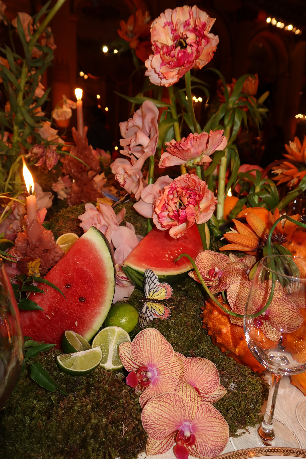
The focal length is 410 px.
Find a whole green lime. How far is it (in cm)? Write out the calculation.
Pixel: (122, 316)
Opposite edges: (107, 316), (137, 316)
Size in pixels = 137 - 107 = 30 px
Real size: about 5.0 cm
Distance from the camera = focal length * real size / size in pixels = 410 * 5.0 / 30 = 68.3 cm
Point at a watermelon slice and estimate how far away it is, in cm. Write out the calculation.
Pixel: (77, 290)
Opposite edges: (43, 340), (108, 242)
Size in pixels = sqrt((108 - 43)^2 + (340 - 242)^2) = 118 px
Real size: about 19.0 cm
Distance from the camera = focal length * real size / size in pixels = 410 * 19.0 / 118 = 66.0 cm
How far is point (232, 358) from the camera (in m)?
0.66
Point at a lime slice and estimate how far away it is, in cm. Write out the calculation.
Pixel: (79, 361)
Opposite edges: (58, 366), (101, 357)
Size in pixels = sqrt((101 - 58)^2 + (366 - 357)^2) = 44 px
Real size: about 6.2 cm
Distance from the camera = focal length * real size / size in pixels = 410 * 6.2 / 44 = 57.8 cm
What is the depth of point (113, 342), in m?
0.61
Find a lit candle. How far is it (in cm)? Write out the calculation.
Pixel: (30, 196)
Opposite edges: (22, 156), (31, 222)
Size in pixels = sqrt((31 - 22)^2 + (222 - 156)^2) = 67 px
Real size: about 10.3 cm
Distance from the camera = focal length * real size / size in pixels = 410 * 10.3 / 67 = 63.0 cm
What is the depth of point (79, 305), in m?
0.66
